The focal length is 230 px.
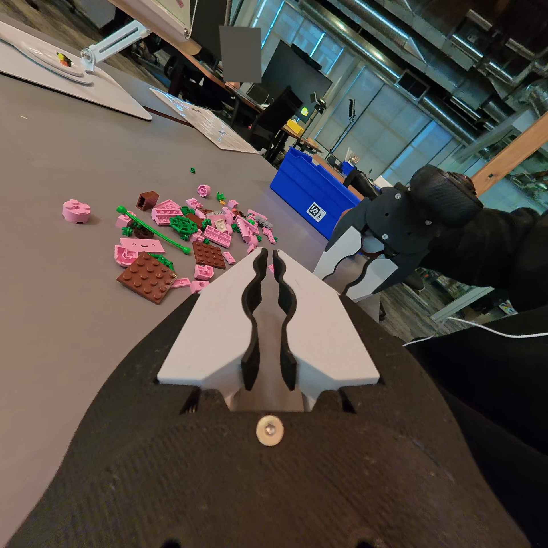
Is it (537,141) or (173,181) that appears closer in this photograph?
(173,181)

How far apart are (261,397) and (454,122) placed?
6.997m

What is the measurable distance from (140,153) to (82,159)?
0.301ft

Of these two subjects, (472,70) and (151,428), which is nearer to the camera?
(151,428)

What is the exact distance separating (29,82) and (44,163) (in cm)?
16.9

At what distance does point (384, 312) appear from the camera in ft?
8.302

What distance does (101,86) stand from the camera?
37.5 cm

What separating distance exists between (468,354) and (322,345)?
10.75 inches

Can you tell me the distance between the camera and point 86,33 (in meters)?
3.000

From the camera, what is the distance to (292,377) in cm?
7.6

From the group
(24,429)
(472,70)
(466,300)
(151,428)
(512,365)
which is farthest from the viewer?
(472,70)

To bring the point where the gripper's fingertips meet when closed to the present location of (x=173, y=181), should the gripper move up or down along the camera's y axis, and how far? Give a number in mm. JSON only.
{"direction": "up", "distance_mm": 112}

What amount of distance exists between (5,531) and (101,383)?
53mm

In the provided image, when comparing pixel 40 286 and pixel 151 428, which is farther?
pixel 40 286

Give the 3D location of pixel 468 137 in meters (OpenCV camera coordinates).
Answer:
(4.145, -2.903, 4.907)

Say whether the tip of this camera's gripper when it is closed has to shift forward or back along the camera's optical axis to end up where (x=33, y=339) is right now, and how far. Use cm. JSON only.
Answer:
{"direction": "back", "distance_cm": 3.5}

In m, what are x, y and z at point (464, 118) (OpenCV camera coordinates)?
(3.993, -3.262, 4.826)

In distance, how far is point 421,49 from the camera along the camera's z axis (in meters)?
3.891

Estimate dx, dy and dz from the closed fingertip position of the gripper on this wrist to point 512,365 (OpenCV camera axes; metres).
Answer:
(0.219, 0.098, 0.059)

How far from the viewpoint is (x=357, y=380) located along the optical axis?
0.212 feet

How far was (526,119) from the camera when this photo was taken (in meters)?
2.961

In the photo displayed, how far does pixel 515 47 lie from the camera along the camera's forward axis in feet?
9.409

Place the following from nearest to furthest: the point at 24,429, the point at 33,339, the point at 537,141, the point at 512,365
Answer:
the point at 24,429 < the point at 33,339 < the point at 512,365 < the point at 537,141

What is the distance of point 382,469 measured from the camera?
1.76 inches

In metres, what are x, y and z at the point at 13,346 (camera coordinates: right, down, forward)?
(-0.127, 0.035, 0.112)

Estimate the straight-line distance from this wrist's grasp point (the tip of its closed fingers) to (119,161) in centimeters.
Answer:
24.7

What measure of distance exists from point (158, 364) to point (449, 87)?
19.809 ft
